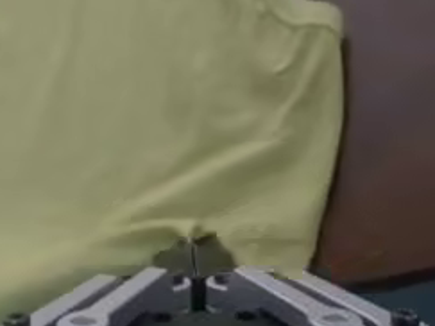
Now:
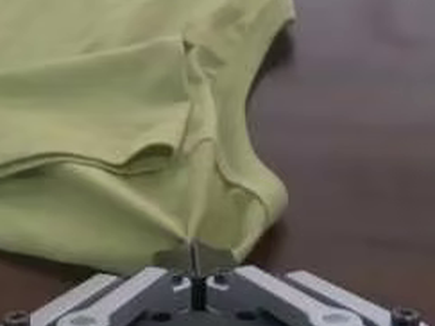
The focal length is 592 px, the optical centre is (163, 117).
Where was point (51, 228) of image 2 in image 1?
[176, 112]
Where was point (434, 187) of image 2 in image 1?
out of view
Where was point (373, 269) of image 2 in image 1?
[422, 41]
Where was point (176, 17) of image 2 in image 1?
out of view
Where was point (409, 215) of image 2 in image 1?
out of view
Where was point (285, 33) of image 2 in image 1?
out of view
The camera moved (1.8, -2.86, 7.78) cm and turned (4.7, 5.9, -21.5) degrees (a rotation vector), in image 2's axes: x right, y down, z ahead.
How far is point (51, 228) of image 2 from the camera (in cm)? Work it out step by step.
Match in image 1: (176, 112)
Lens distortion: small
Without the rotation = (176, 112) rotated by (-4.7, -5.9, 21.5) degrees = (108, 153)
Parallax in y = 153 - 228 = -75 px
Pixels from centre = 153 - 117 = 36 px
Depth = (focal length * move down - pixels from centre * move ahead) / parallax = (592 * (-2.86) - 36 * 7.78) / (-75) = (-1693.12 - 280.08) / (-75) = -1973.2 / (-75) = 26.3 cm
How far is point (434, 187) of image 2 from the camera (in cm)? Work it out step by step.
Match in image 1: out of view, so can't triangulate
Estimated depth ≈ 25.3 cm
